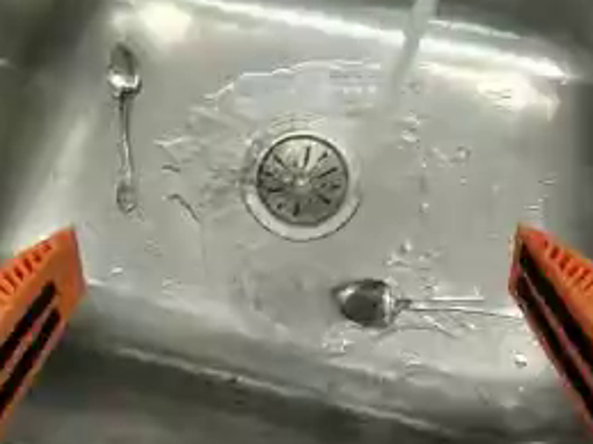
Checking: how far is pixel (81,131) from the drain seen at (303,184) in cm? No need to be exact.

approx. 21 centimetres

Find the distance between the drain seen at (303,184) and the camera. [cm] No need to be exact.

approx. 50 centimetres

How long would a straight line from pixel (514,330) to pixel (117,74) be in cm? No need to be exact.

approx. 41 centimetres

